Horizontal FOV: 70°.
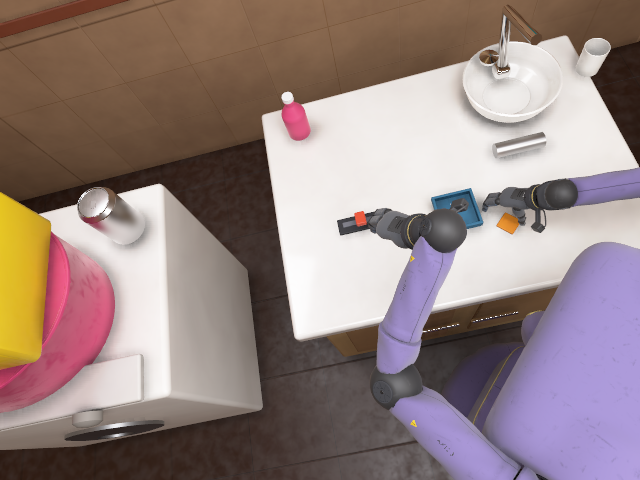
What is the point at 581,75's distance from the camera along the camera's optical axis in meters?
1.415

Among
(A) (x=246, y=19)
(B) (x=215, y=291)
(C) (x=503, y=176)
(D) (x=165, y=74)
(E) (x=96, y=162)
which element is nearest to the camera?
(C) (x=503, y=176)

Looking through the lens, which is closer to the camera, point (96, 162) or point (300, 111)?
point (300, 111)

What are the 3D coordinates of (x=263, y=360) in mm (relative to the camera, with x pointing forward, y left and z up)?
(2013, 249, -532)

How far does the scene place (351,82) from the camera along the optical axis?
2207mm

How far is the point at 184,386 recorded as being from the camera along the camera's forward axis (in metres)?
1.257

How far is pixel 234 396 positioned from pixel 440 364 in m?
0.841

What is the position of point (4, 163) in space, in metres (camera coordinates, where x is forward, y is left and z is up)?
(2.304, 1.593, 0.386)

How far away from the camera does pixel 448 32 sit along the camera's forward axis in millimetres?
2028

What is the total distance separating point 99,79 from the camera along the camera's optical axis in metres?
1.933

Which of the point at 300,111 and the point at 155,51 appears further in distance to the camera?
the point at 155,51

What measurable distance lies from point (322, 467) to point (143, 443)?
78.8 cm

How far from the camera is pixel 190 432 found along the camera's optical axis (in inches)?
76.79

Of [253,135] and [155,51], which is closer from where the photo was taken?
[155,51]

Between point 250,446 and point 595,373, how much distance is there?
1.547 metres

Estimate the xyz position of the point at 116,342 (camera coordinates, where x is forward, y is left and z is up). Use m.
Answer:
(1.242, 0.554, -0.279)

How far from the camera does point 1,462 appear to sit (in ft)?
6.714

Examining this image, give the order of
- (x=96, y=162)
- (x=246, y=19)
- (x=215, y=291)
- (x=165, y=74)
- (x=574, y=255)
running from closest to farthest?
(x=574, y=255) < (x=215, y=291) < (x=246, y=19) < (x=165, y=74) < (x=96, y=162)

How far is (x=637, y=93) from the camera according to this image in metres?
2.186

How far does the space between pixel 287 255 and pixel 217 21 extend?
3.397ft

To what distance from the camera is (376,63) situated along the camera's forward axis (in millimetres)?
2122

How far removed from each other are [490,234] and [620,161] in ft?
1.399

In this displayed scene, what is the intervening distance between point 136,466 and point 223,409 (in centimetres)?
62.4
